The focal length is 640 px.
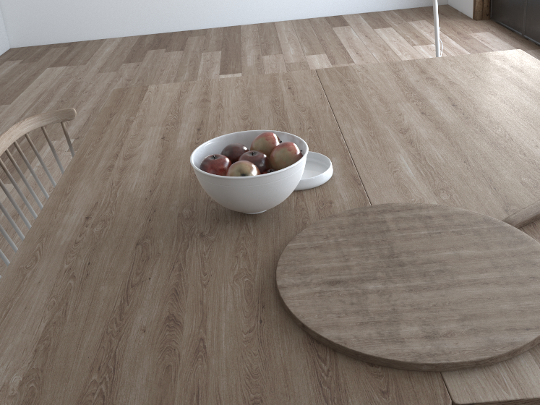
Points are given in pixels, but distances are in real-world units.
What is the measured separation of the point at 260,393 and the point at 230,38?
6.12 m

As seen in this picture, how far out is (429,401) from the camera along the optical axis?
1106 mm

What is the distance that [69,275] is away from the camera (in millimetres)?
1528

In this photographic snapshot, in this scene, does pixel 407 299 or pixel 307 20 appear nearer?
pixel 407 299

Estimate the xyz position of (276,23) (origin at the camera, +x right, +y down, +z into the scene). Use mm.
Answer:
(74, -2097, 7363)

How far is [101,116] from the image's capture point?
8.39 feet

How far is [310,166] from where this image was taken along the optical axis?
6.43ft

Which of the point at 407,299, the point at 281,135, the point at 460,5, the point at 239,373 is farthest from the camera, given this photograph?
the point at 460,5

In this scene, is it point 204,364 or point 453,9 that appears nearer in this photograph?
point 204,364

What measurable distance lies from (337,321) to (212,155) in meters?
0.62

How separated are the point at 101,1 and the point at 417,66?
5.45 meters

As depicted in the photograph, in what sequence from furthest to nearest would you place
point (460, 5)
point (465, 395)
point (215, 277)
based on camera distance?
point (460, 5) > point (215, 277) > point (465, 395)

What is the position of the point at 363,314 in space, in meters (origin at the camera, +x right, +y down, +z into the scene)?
(0.18, 0.22, 1.29)

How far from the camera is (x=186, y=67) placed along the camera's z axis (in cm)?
595

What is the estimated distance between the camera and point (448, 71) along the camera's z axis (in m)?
2.70

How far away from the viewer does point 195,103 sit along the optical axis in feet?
8.54

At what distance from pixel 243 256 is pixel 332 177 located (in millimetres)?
467

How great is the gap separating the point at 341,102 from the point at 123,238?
114 cm

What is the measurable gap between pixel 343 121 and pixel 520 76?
2.69ft

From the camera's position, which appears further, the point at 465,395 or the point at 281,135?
the point at 281,135

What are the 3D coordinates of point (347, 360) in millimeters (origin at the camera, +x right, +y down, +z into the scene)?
(142, 288, 1206)

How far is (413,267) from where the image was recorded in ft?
4.64

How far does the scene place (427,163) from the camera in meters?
1.92
